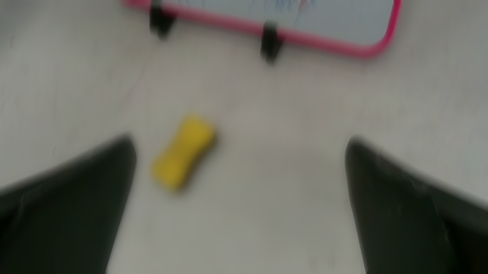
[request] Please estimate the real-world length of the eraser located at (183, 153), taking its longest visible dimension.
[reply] About 72 mm, I think.
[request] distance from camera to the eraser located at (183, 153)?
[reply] That's 384 mm.
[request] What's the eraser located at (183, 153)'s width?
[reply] About 36 mm.
